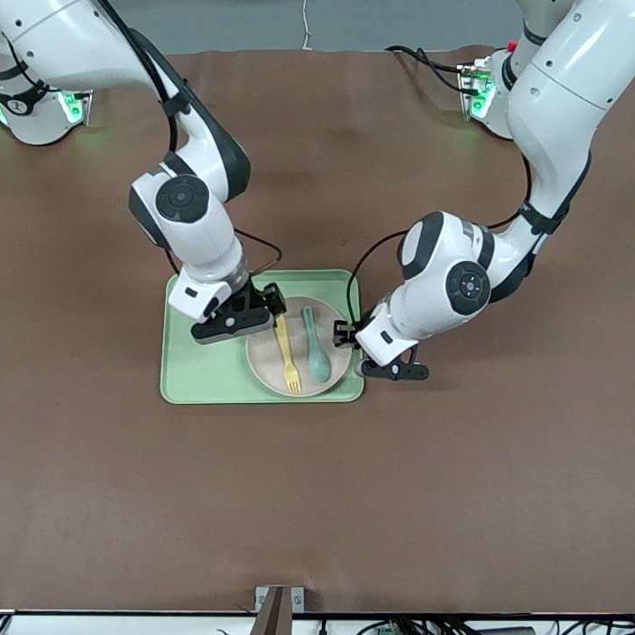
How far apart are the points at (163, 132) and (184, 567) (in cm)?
91.0
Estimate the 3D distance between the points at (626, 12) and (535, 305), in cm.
63.2
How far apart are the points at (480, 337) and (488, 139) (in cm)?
47.0
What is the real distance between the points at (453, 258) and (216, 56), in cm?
90.0
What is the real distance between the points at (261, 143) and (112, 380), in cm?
60.5
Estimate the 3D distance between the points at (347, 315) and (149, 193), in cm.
51.1
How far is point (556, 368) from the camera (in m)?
1.102
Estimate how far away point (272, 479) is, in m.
1.039
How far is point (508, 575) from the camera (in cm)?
97.4
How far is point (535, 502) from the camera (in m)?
1.015
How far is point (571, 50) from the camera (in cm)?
63.9
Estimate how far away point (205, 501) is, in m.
1.028
